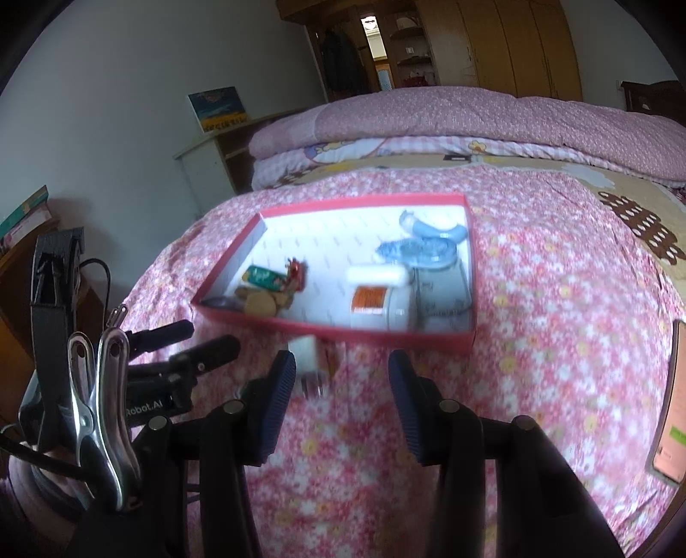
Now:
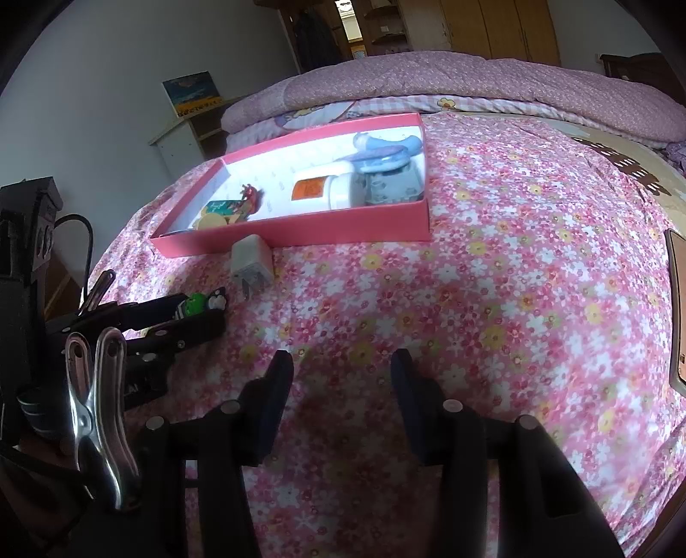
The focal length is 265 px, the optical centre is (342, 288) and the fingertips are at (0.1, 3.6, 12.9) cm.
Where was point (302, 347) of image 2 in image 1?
[359, 445]
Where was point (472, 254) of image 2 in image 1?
[504, 370]
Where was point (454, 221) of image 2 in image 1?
[492, 332]
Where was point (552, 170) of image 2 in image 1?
[583, 264]
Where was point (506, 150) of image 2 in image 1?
[543, 237]
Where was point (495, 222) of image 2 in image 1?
[527, 335]
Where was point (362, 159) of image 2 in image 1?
[411, 250]
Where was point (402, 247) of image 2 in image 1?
[446, 359]
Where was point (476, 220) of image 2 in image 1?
[511, 332]
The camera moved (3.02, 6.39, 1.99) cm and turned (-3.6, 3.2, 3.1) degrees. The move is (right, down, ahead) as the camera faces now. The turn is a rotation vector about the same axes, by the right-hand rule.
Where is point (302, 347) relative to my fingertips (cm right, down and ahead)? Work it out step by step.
Match in image 1: (359, 445)
Lens distortion: too large to triangulate
Depth ≈ 14.3 cm
Right of the camera = (x - centre x) * depth / focal length = (302 - 342) * 14.3 / 265 = -2.2 cm
Down from the camera = (y - centre y) * depth / focal length = (347 - 288) * 14.3 / 265 = 3.2 cm
Offset = (right, down, depth) - fingertips = (-2.2, 3.2, 14.3) - (0.1, 3.6, 12.9) = (-2.3, -0.4, 1.4) cm
Is that point where the fingertips would close? maybe
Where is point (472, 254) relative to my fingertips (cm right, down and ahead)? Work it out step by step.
Match in image 1: (504, 370)
Lens distortion: too large to triangulate
Depth ≈ 14.9 cm
Right of the camera ≈ 8.0 cm
Down from the camera ≈ -2.1 cm
Offset = (right, down, depth) - fingertips = (8.0, -2.1, 14.9) - (0.1, 3.6, 12.9) = (7.9, -5.7, 2.0) cm
Is that point where the fingertips would close? no
